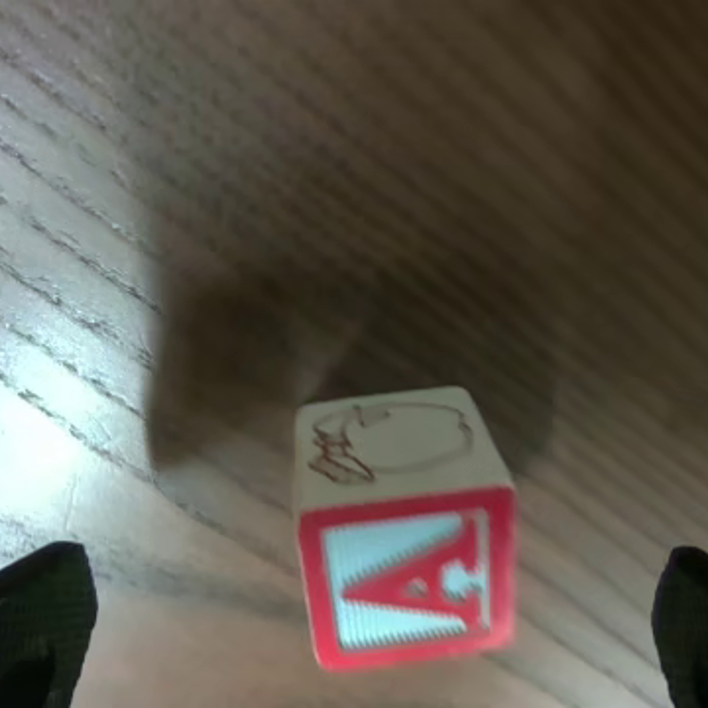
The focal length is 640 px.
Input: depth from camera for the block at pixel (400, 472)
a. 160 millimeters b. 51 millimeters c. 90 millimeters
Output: c
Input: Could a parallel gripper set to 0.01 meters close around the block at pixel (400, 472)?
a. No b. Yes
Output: a
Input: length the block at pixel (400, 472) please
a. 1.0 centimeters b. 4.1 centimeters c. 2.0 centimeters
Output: b
